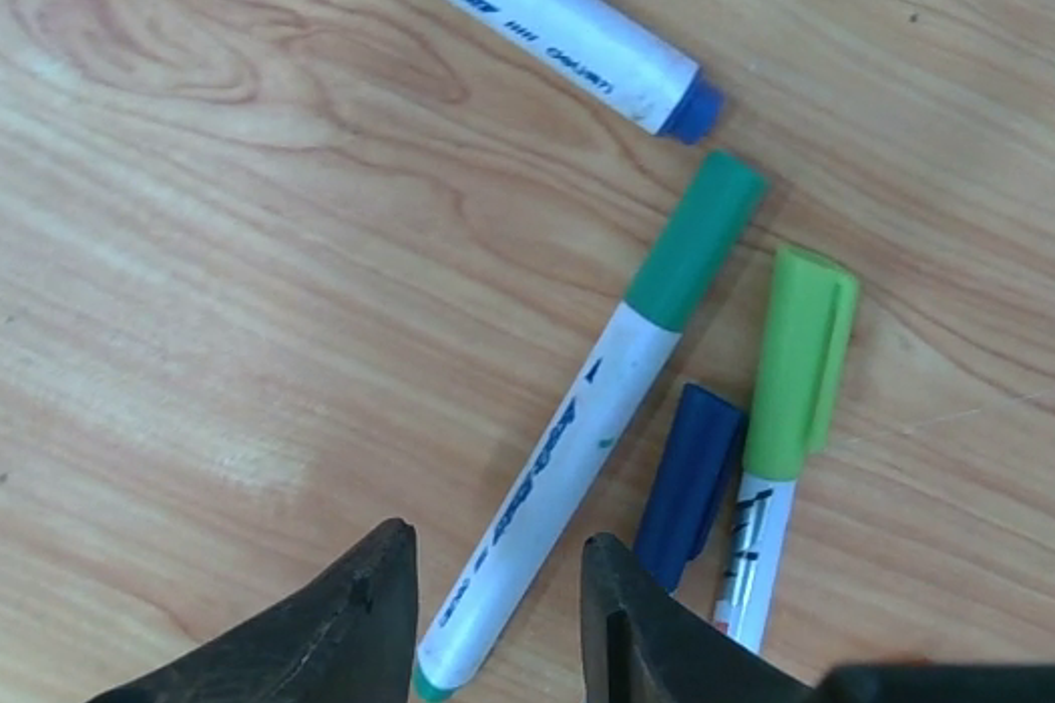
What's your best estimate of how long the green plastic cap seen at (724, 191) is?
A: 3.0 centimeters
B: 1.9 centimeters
A
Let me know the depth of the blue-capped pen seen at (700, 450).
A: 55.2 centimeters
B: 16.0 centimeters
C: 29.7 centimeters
B
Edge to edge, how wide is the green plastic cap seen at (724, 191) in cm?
1.1 centimeters
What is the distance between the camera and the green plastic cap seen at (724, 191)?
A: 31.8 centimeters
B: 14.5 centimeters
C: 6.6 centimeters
B
